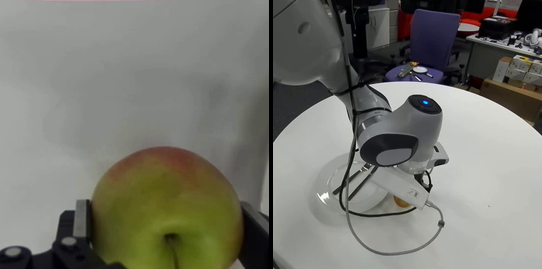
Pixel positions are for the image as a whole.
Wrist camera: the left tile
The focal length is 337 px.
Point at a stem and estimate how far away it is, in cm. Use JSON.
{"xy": [175, 261], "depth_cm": 13.9}
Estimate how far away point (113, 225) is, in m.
0.141
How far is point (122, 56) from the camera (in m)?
0.169
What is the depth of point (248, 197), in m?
0.200
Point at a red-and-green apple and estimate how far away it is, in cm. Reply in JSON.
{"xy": [165, 196], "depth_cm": 13.5}
